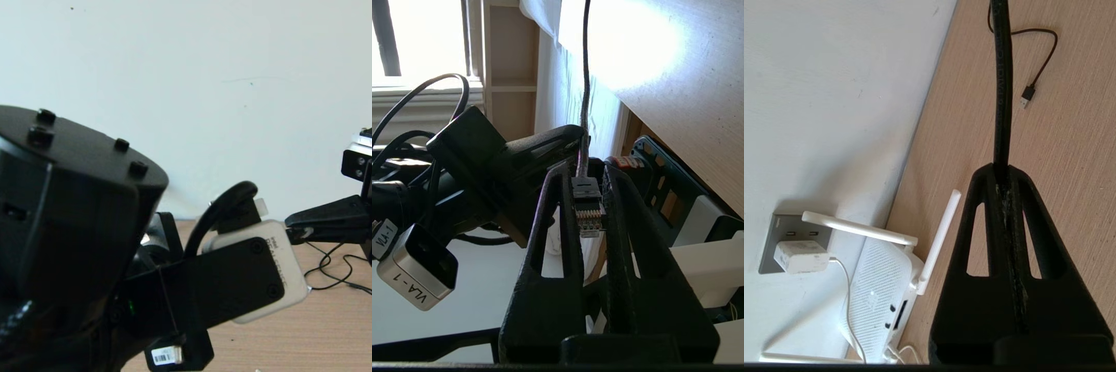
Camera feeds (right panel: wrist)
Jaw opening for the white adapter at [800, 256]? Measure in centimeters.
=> 4.5 centimeters
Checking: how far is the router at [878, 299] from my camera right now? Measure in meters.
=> 0.507 meters
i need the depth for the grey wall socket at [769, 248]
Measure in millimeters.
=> 439 millimeters
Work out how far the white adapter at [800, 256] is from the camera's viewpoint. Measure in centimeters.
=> 43.3 centimeters
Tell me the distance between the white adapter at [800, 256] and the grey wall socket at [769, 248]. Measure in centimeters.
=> 4.5 centimeters
